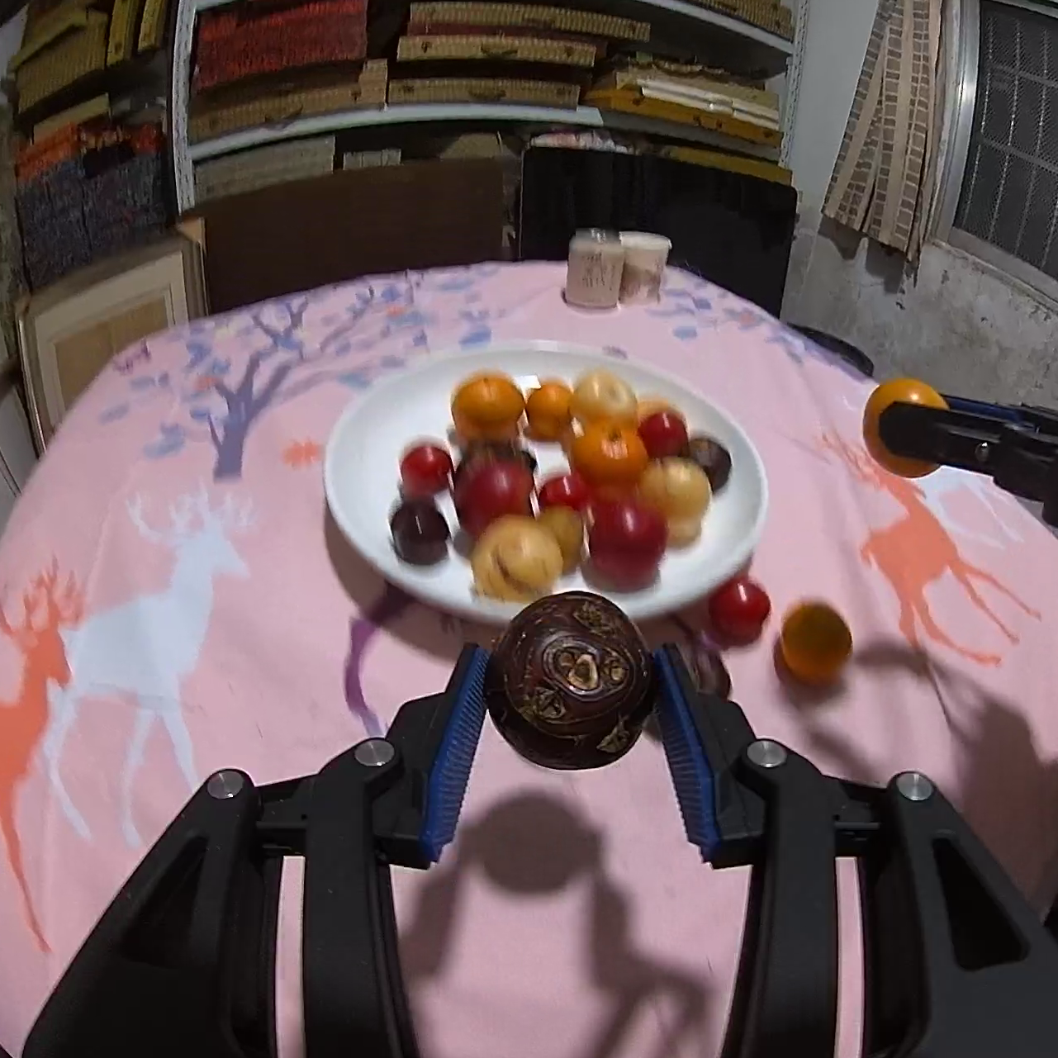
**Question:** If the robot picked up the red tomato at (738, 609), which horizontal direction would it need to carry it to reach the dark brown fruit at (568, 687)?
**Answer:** left

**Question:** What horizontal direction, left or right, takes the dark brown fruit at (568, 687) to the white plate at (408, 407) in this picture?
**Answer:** left

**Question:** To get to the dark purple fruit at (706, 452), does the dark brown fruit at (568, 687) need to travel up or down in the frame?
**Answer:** up

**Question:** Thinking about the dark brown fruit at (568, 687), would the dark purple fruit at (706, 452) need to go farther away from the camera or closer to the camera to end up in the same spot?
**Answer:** closer

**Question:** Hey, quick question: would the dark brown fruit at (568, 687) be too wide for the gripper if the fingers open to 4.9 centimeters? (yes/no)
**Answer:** no

